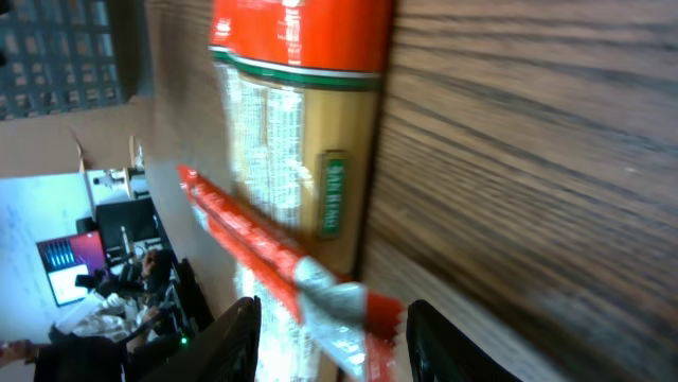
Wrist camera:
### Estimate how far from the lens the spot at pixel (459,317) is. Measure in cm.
Around 10.5 cm.

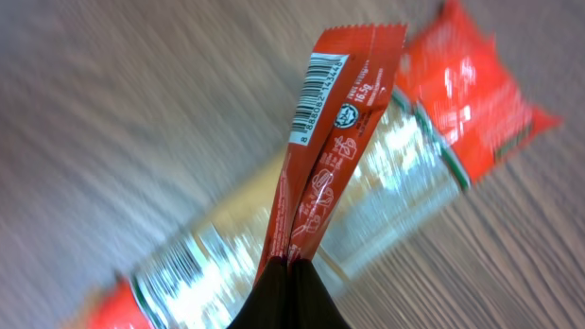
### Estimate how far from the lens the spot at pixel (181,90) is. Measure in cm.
Around 19.1 cm.

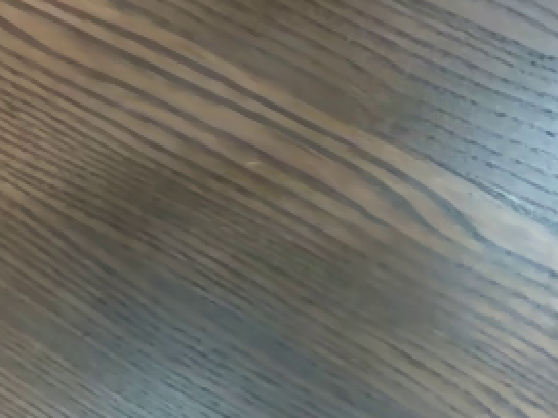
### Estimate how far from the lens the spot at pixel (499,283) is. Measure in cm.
Around 21.1 cm.

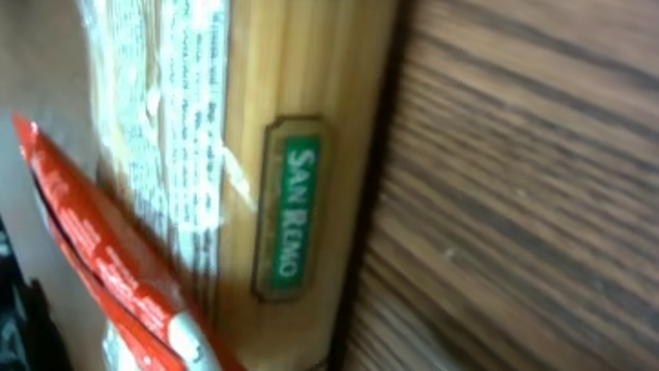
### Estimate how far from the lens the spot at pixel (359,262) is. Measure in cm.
Around 11.4 cm.

